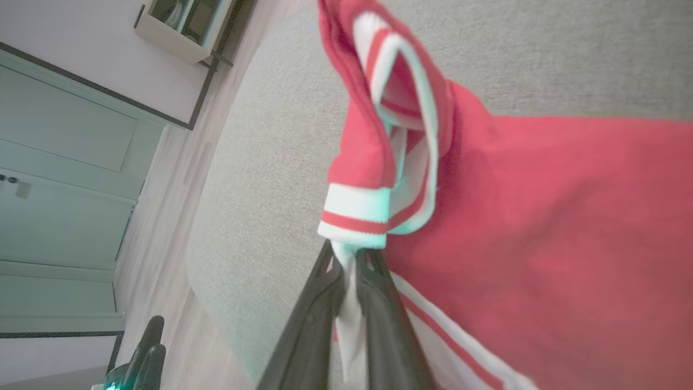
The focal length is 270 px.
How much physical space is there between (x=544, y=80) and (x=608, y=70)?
2.6cm

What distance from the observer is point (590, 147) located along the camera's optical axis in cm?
10.5

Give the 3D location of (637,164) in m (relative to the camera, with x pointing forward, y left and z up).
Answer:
(0.097, -0.110, 0.020)

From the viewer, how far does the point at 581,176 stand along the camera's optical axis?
4.01 inches

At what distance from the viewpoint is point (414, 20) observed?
21.7 cm

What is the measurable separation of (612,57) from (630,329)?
0.12 metres

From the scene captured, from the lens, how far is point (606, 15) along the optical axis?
0.393ft

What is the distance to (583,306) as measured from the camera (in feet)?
0.32

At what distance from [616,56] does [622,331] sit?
0.385 feet

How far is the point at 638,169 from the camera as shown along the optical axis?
0.315ft

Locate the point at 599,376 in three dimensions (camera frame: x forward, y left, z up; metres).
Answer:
(0.095, -0.094, -0.060)

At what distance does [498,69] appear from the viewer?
0.15 meters

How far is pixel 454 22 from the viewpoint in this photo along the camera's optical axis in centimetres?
18.6

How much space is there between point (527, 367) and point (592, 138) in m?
0.10

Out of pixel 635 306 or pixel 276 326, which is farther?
pixel 276 326

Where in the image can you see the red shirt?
(541, 216)

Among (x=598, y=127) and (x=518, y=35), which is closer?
(x=598, y=127)

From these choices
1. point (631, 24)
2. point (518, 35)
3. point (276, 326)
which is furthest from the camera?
point (276, 326)
